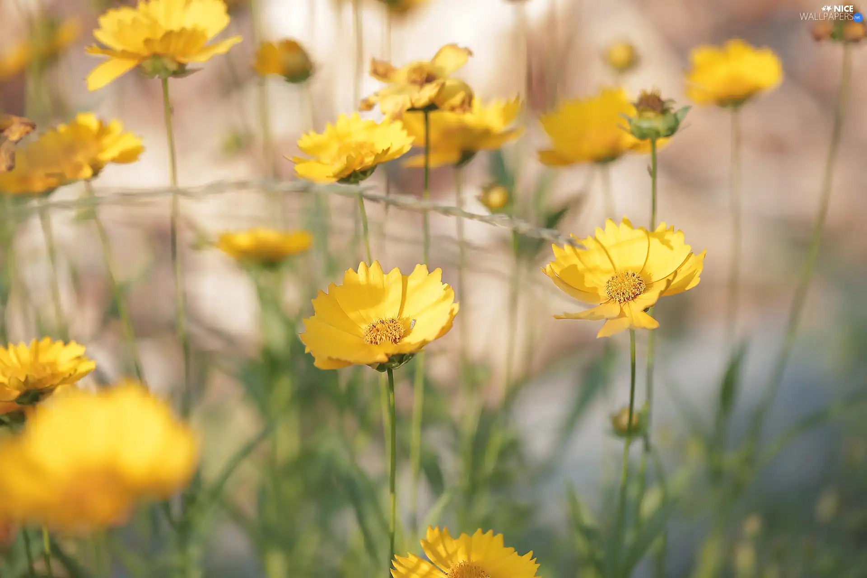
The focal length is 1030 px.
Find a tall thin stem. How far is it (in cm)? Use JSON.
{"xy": [813, 249], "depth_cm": 46.3}
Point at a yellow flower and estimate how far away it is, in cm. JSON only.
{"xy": [623, 273], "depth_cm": 33.2}
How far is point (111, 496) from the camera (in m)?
0.22
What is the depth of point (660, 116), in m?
0.36
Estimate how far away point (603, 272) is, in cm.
33.2
